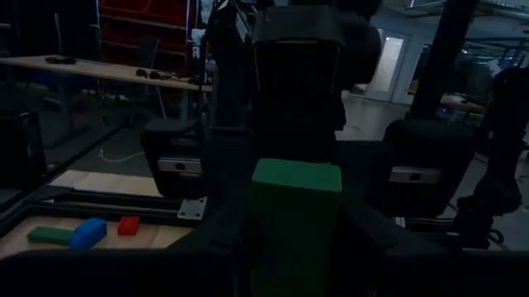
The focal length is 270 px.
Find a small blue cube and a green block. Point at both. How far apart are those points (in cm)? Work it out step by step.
Small blue cube: pixel (91, 231), depth ≈ 46.4 cm
Green block: pixel (58, 236), depth ≈ 46.0 cm
Offset in the image plane ≈ 5.6 cm
Depth offset = 46.4 − 46.0 = 0.4 cm
Total distance = √(offset in the image plane² + depth offset²) = √(5.6² + 0.4²) = 5.6 cm
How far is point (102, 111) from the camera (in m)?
3.42
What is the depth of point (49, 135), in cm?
254.5
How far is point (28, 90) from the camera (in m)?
3.24
